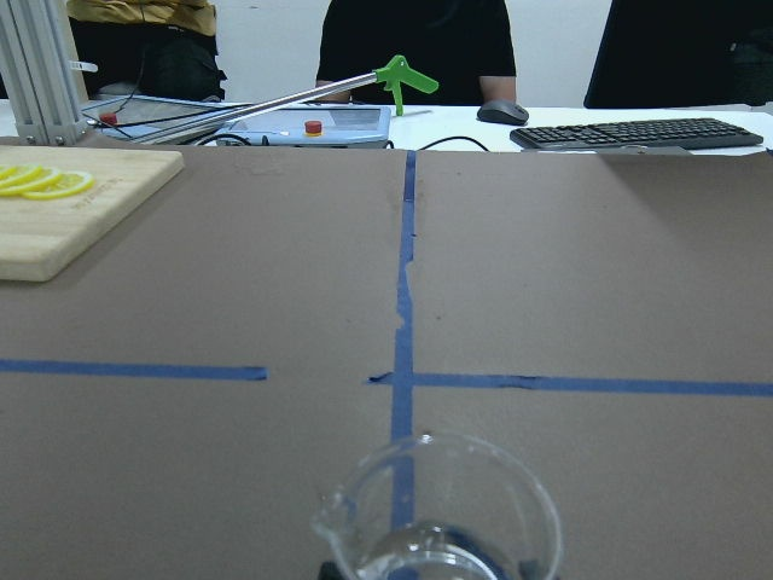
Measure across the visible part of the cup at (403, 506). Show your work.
Actual span ≈ 9.3 cm
Edge pixels: (321, 506), (553, 506)
Span in the image = 553 - 321 = 232 px
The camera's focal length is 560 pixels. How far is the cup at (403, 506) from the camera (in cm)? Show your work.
Depth = focal length · actual span / span in the image = 560 · 9.3 / 232 = 22.4 cm
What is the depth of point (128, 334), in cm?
32.3
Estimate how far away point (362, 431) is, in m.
0.26
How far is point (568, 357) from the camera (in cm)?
31.0
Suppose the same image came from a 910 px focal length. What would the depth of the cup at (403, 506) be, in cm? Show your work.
Depth = focal length · actual span / span in the image = 910 · 9.3 / 232 = 36.5 cm
